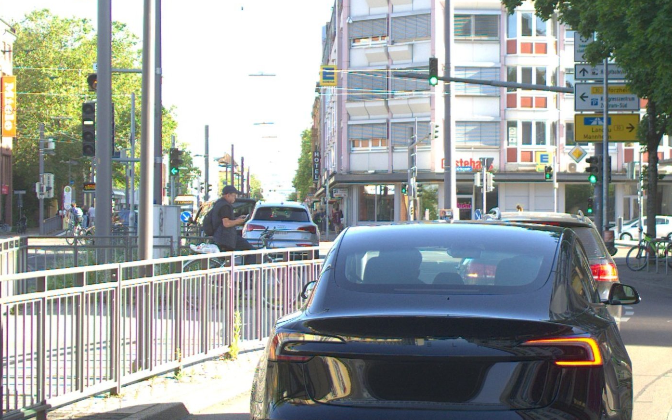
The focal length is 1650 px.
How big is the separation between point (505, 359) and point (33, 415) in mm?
3846

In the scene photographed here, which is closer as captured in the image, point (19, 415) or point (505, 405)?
point (505, 405)

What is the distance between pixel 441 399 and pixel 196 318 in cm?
619

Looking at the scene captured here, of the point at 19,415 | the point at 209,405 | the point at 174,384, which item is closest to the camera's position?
the point at 19,415

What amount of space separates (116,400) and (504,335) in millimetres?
4987

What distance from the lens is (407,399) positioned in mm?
7208

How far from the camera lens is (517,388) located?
23.6 ft

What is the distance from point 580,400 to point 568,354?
21cm

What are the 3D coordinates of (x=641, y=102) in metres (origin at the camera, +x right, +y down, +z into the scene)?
(9.06, -3.17, 48.71)

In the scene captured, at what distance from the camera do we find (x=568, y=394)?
23.8ft

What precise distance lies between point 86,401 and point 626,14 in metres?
25.4

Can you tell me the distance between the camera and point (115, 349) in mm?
11469

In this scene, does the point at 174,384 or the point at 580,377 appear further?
the point at 174,384

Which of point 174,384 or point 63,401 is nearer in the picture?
point 63,401

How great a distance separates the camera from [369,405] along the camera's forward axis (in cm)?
733

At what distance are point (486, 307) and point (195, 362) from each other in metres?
6.06

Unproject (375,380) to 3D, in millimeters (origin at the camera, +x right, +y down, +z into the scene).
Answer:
(172, 739, 7193)

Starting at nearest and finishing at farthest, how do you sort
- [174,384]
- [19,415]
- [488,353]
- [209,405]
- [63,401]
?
[488,353] < [19,415] < [63,401] < [209,405] < [174,384]

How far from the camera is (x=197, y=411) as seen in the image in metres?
11.6

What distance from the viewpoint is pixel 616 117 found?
4882cm

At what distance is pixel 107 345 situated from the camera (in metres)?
11.3

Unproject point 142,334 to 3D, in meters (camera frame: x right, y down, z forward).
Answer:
(-1.40, 0.89, 11.92)

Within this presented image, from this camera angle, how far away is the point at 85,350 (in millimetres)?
10835
